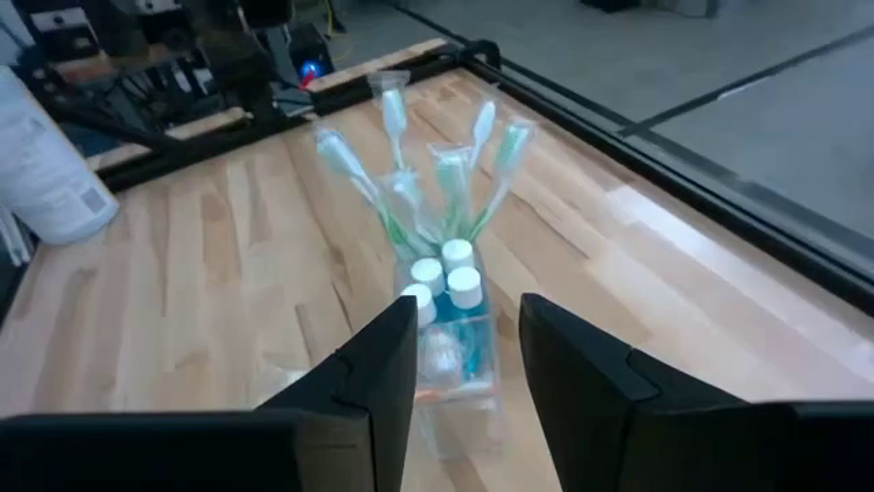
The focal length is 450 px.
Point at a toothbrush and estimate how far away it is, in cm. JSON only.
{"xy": [520, 129], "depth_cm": 28.7}
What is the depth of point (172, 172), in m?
0.715
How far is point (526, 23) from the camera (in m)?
3.330
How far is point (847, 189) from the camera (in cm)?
158.2
